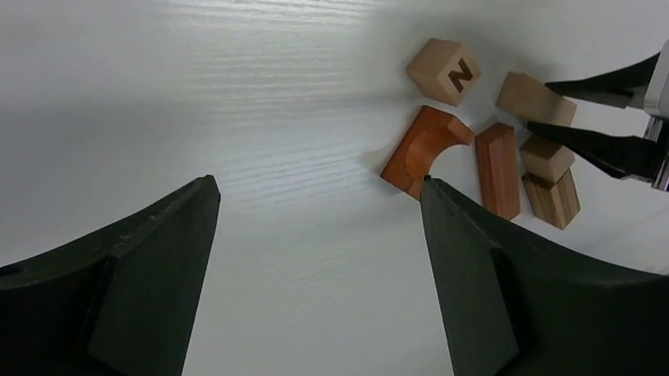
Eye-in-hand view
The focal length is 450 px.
> Would shifting the gripper slightly leftward, as seen by the camera, bring it nearer to the small cube at (445, 71)?
A: no
B: yes
A
> To slide the small cube at (445, 71) to the nearest side edge of the photo, which way should it move, right or left?
A: right
B: left
A
